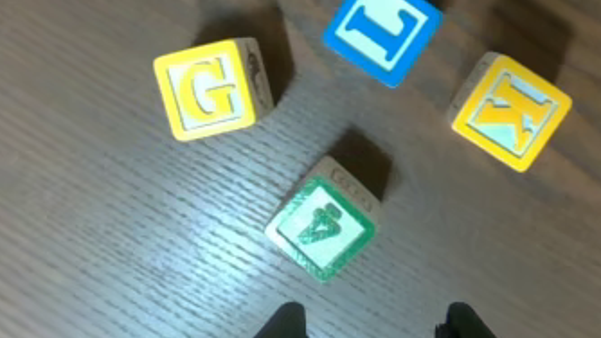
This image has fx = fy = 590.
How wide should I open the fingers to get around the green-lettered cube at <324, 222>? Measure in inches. 1.2 in.
